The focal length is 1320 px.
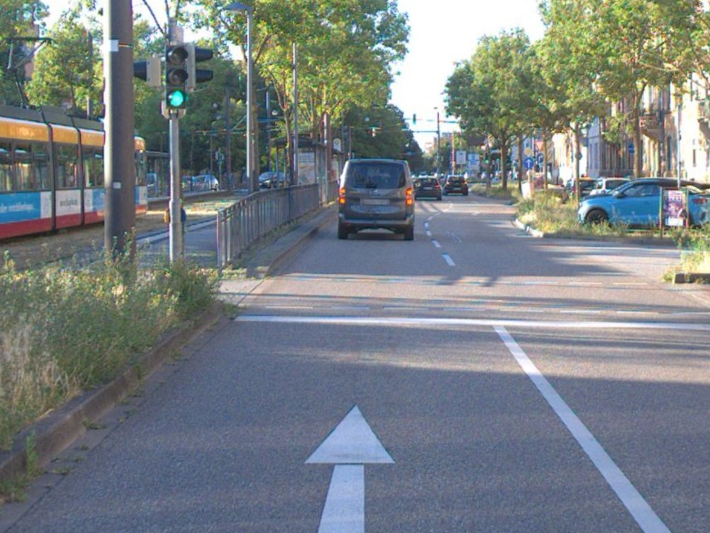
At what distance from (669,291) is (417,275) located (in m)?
4.11

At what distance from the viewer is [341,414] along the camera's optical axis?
8.78 meters

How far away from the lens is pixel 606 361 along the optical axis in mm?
11475

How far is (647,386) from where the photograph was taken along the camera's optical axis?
32.9 ft

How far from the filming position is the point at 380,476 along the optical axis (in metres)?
7.04

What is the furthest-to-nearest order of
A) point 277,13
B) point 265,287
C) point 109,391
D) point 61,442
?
point 277,13 → point 265,287 → point 109,391 → point 61,442

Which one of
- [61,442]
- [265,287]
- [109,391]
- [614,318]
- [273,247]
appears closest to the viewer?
[61,442]

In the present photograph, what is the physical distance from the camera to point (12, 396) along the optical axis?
7907mm

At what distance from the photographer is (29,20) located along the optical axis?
45.9 metres

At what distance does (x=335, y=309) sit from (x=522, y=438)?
772 centimetres

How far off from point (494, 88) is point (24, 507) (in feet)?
222

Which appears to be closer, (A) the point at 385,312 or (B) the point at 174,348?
(B) the point at 174,348

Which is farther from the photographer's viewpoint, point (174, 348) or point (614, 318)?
point (614, 318)

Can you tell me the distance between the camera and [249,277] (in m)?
20.2

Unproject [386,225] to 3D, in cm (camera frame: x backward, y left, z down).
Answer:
(-3110, -76, -93)

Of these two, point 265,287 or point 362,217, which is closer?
point 265,287

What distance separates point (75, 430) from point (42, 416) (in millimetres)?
284

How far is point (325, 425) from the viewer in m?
8.35

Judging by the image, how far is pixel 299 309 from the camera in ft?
51.0

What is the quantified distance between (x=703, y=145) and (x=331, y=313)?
59363mm

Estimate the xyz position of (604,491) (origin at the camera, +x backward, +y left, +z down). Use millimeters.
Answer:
(-6688, -1257, 1077)

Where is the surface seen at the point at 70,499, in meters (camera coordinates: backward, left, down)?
(-6.55, 1.37, 1.07)

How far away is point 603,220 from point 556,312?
20676mm
